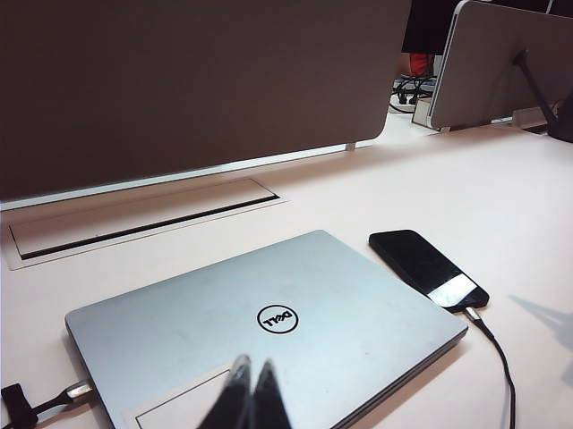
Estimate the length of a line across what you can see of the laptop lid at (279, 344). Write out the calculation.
Real size ~ 32.5 cm
Edges: (103, 403), (424, 296)
Size in pixels = sqrt((424 - 103)**2 + (403 - 296)**2) = 338 px
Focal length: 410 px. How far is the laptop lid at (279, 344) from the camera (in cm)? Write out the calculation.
Depth = focal length * real size / size in pixels = 410 * 32.5 / 338 = 39.4 cm
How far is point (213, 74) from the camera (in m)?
0.65
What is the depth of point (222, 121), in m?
0.70
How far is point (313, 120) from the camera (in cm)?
82.8
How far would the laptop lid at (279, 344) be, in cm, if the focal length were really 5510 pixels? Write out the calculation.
Depth = focal length * real size / size in pixels = 5510 * 32.5 / 338 = 529.8 cm
